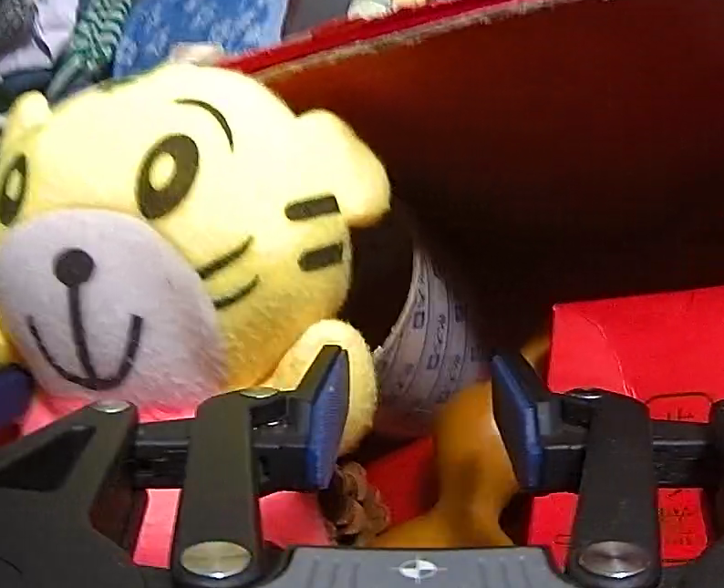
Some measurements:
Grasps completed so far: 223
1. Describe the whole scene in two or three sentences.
A yellow tiger plush with a white muzzle and a drawn-on smile sits at the left, beside a patterned white tube and a smooth orange-brown object. A bright red item with dark markings is at the right, and a dark red panel rises behind. A black gripper with blue pads reaches in from the bottom, and some fabric-like items are visible at the top left.
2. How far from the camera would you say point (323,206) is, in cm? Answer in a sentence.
Point (323,206) is at a depth of 17.0 cm.
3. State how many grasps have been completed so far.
So far, 223 grasps have been completed.
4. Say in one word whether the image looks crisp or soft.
Soft
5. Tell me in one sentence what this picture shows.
The picture shows a gripper with blue pads in front of a yellow tiger plush, a patterned tube and several red items.
